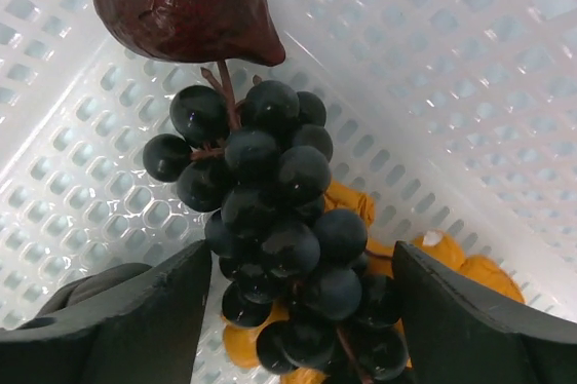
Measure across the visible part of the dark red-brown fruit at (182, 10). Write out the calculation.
Actual size ≈ 5.3 cm
Edge pixels: (95, 10), (268, 10)
Size in the image = 268 − 95 = 173 px
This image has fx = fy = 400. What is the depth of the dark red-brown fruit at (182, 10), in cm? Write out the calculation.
Depth = focal length × actual size / size in the image = 400 × 5.3 / 173 = 12.3 cm
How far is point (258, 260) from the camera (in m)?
0.122
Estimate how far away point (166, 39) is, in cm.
11.9
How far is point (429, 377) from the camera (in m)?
0.108
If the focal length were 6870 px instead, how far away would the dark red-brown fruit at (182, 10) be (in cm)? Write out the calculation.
Depth = focal length × actual size / size in the image = 6870 × 5.3 / 173 = 210.5 cm
